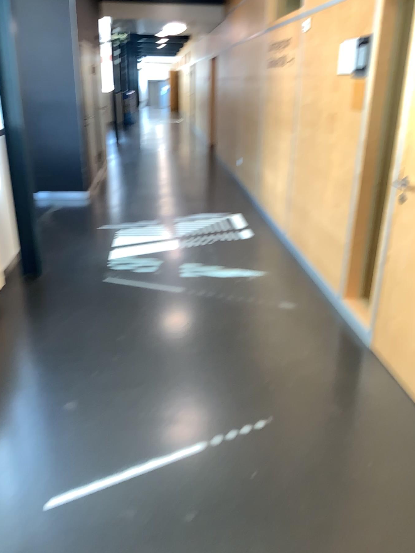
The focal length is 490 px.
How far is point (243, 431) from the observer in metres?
2.29

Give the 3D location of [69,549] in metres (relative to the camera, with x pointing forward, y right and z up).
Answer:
(1.70, -0.47, -0.94)

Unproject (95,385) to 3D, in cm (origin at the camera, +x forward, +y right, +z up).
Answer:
(262, -59, -58)

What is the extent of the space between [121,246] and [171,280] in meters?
1.05

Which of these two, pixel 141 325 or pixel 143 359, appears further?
pixel 141 325

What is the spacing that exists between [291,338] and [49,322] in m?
1.57

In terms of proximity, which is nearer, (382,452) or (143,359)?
(382,452)

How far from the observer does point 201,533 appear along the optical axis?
1770 millimetres

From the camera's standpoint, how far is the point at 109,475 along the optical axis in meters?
2.02

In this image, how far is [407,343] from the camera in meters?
2.62

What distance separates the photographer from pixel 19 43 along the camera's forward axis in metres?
3.49

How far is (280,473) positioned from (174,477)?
1.45 ft

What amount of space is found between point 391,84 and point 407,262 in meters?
1.18

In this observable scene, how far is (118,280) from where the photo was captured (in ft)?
12.7

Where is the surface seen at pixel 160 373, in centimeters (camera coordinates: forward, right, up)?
(273, -26, -54)

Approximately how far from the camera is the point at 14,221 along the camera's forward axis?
3.74 meters

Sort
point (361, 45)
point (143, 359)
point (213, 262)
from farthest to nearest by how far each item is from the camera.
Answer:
point (213, 262) > point (361, 45) > point (143, 359)

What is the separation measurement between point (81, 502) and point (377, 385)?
5.36 ft

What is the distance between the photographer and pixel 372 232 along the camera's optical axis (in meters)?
3.36

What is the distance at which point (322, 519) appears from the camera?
1849 millimetres

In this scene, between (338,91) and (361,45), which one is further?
(338,91)

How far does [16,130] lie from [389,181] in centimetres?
266

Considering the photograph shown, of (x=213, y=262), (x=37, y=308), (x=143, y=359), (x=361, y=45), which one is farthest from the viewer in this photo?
(x=213, y=262)
